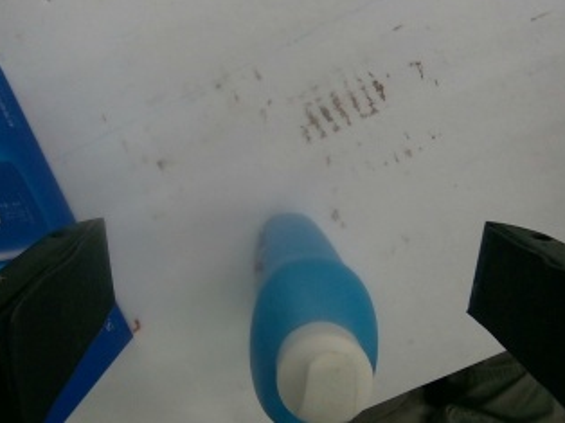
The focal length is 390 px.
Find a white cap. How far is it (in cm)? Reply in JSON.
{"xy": [322, 362], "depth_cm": 12.5}
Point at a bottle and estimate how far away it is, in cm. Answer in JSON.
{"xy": [315, 321], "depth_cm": 13.9}
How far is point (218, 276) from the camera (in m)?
0.322
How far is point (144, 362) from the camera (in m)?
0.330
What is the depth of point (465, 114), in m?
0.305
